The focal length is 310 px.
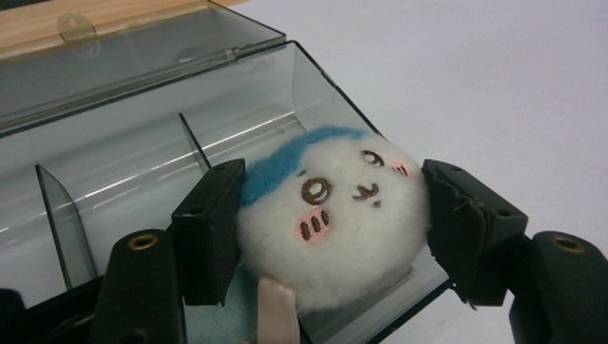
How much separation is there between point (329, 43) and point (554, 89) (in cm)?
16.5

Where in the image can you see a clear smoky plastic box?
(144, 144)

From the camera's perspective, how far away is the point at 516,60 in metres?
0.235

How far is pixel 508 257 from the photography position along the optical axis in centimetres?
6.7

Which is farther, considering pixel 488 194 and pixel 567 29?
pixel 567 29

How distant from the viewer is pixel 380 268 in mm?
73

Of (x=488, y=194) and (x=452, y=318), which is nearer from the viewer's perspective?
(x=488, y=194)

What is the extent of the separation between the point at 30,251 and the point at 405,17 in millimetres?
279

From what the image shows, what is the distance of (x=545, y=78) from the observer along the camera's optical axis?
0.747 ft

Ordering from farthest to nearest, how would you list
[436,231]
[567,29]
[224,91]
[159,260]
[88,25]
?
1. [567,29]
2. [88,25]
3. [224,91]
4. [436,231]
5. [159,260]

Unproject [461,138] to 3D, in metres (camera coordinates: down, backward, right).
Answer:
(-0.021, -0.188, 0.095)

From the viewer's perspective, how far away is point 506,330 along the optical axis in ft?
0.433

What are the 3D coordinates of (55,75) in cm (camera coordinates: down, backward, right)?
(-5.7, -18.1, -14.6)

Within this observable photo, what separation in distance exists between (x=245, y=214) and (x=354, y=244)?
28 mm

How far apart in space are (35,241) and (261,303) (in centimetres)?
12.1

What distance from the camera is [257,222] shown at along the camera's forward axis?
0.243ft

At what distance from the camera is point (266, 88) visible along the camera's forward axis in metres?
0.165

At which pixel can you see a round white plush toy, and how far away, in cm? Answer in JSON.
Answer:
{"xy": [344, 237], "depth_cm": 7.1}

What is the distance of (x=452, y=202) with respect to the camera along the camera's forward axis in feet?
0.250
